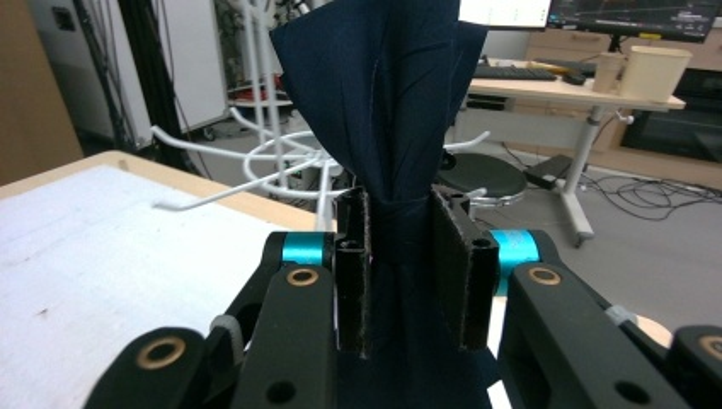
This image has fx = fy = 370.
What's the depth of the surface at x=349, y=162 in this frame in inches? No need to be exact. 4 inches.
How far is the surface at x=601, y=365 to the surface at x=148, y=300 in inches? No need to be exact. 17 inches.
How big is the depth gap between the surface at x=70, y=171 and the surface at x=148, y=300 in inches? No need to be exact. 11 inches.
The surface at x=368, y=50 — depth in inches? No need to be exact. 4 inches.
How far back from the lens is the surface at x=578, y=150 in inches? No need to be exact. 68 inches.
